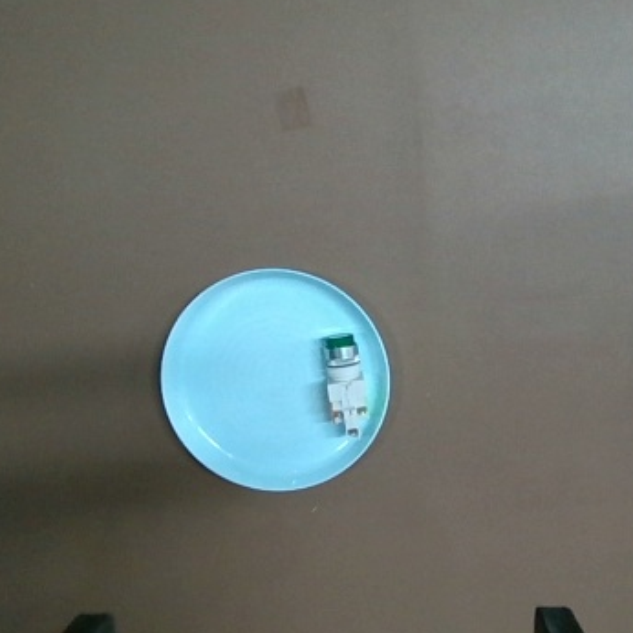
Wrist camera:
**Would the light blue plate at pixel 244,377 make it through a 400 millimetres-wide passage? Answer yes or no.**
yes

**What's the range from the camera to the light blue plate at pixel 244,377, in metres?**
0.586

